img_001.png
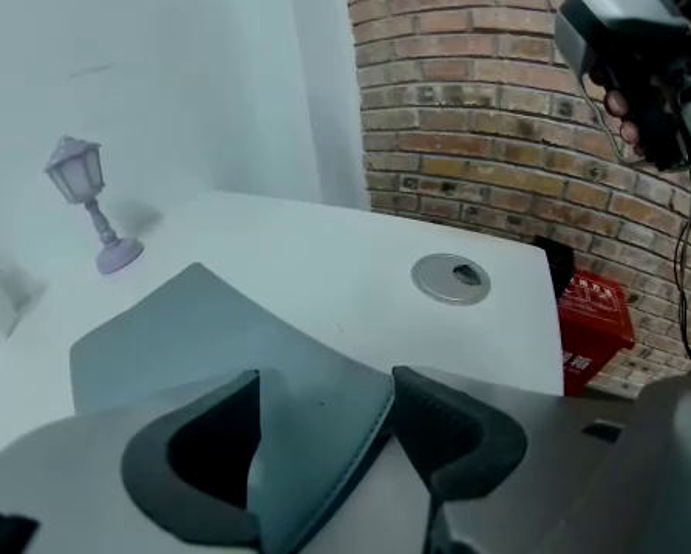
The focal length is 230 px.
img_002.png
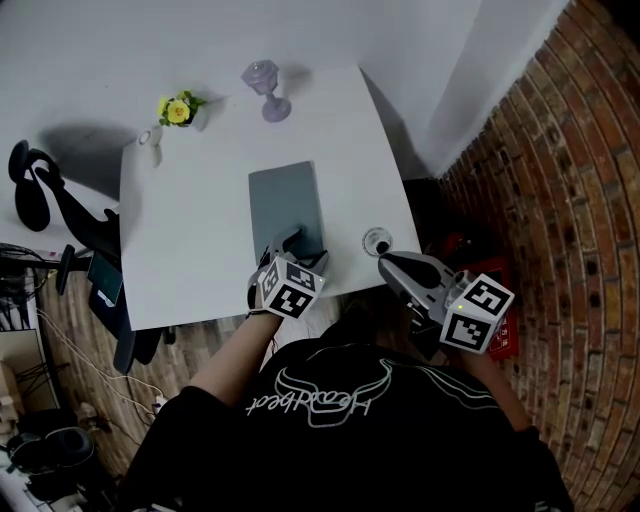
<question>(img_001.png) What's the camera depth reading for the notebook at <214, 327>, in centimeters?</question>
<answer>It's 15.0 centimeters away.</answer>
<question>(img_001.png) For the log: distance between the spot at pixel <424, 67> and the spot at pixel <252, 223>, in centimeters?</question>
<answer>Close to 53.4 centimeters.</answer>
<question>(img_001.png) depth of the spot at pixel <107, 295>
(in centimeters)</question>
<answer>Around 19.6 centimeters.</answer>
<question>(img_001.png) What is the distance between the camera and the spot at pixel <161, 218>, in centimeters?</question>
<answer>Somewhere near 35.0 centimeters.</answer>
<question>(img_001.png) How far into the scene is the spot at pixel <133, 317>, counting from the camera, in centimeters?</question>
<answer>Approximately 15.3 centimeters.</answer>
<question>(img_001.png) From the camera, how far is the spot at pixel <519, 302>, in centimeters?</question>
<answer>That's 16.3 centimeters.</answer>
